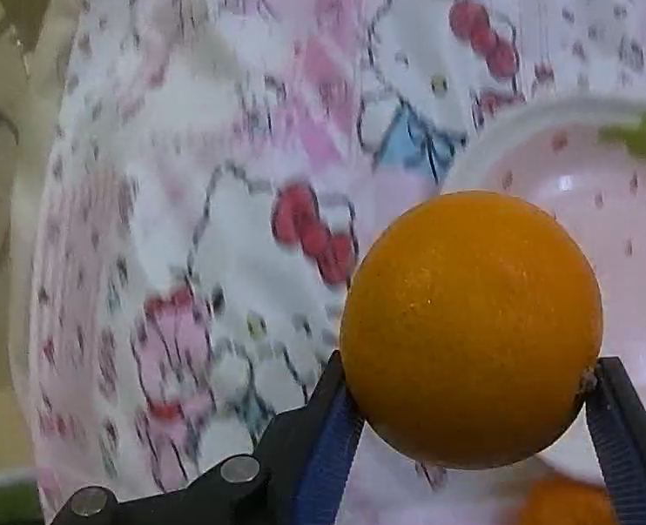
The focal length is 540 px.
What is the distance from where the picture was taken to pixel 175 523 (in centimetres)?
7.7

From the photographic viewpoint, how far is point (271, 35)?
258mm

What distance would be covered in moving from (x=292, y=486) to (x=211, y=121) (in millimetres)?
195

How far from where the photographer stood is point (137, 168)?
0.247 metres

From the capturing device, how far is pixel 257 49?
25.3 cm

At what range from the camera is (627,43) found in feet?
0.876

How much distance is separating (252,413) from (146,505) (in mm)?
125

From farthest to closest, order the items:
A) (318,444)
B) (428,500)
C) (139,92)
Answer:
(139,92) > (428,500) > (318,444)

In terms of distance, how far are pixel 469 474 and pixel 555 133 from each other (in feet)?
0.557

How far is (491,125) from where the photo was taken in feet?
0.774

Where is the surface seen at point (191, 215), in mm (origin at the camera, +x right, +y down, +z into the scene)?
(-58, -19, 230)

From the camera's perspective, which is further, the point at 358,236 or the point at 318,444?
the point at 358,236

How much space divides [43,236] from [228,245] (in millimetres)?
148

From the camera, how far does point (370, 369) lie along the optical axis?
0.104m

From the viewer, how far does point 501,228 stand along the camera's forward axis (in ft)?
0.336

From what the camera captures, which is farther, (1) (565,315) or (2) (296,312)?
(2) (296,312)

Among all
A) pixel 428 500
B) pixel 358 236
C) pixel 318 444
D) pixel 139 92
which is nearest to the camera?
pixel 318 444

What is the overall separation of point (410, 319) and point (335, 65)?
0.190 metres

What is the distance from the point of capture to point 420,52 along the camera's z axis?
26.8 cm

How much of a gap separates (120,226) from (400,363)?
18.3cm

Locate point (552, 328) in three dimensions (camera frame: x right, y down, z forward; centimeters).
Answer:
(4.3, 1.3, 9.5)

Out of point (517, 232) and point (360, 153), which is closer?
point (517, 232)

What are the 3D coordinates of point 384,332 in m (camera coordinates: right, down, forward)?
(0.011, 0.013, 0.101)
